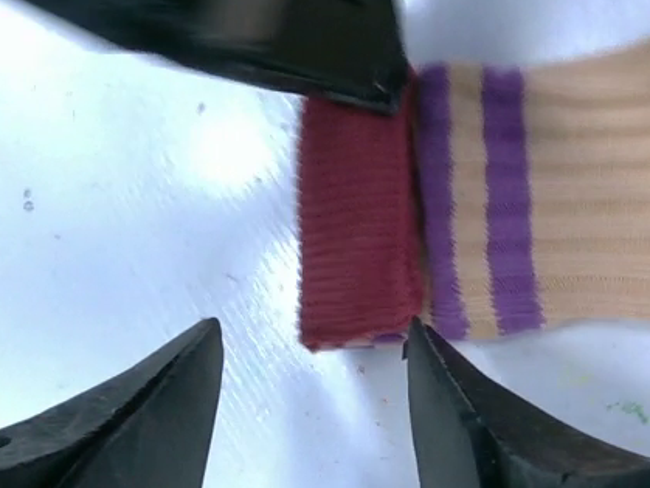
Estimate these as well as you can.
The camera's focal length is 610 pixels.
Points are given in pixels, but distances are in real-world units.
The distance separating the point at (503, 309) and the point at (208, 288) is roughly 10cm.
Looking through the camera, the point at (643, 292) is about 17cm away.
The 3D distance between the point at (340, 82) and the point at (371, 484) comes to 12cm.
